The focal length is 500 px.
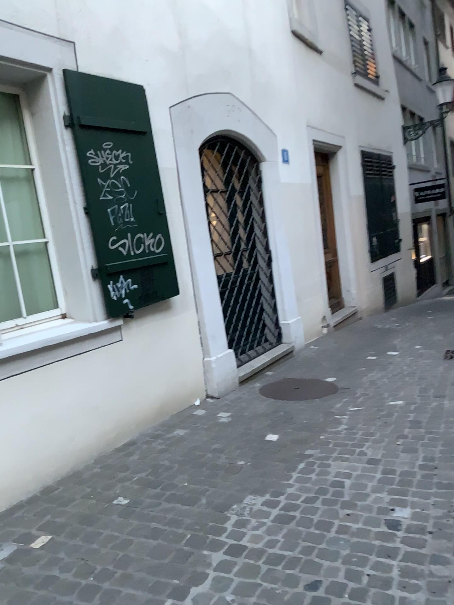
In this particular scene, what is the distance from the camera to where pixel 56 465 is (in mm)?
3123

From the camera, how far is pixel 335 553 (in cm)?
211

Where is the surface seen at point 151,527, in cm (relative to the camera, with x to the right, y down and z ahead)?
(-37, 113, 247)

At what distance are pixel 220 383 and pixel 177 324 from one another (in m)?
0.77

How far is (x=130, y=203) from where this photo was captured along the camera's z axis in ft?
12.2

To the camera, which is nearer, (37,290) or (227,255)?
(37,290)

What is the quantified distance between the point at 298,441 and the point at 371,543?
48.1 inches

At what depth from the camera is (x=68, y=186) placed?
3.39m

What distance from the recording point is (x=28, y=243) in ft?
11.2

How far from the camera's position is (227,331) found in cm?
483

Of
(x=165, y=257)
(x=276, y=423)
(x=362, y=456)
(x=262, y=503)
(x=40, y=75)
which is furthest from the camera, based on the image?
(x=165, y=257)

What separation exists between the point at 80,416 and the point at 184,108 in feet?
9.00

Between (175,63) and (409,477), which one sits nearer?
(409,477)

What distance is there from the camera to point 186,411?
4.19 metres

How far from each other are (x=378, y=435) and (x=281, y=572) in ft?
4.96

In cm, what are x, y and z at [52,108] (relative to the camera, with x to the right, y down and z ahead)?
(-115, -124, 333)

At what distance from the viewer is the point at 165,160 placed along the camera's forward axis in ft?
13.7

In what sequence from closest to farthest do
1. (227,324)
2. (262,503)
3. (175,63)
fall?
(262,503) < (175,63) < (227,324)

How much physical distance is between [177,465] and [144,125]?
8.22 ft

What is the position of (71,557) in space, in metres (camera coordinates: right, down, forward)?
(-0.70, 1.19, 2.29)

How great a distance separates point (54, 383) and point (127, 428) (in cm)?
76

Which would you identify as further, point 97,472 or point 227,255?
point 227,255

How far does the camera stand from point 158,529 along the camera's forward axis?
244 centimetres
